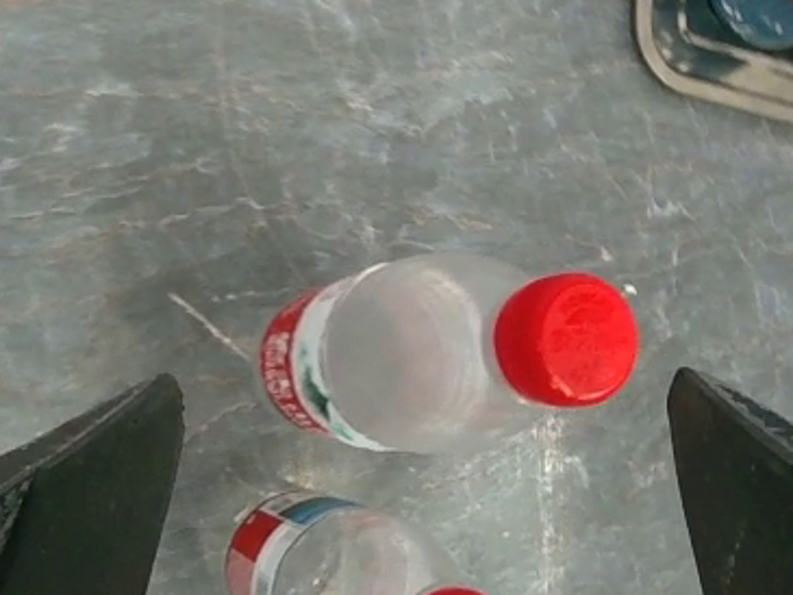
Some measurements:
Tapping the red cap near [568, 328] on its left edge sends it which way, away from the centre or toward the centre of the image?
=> Away from the centre
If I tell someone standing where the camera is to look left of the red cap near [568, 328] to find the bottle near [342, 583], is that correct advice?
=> Yes
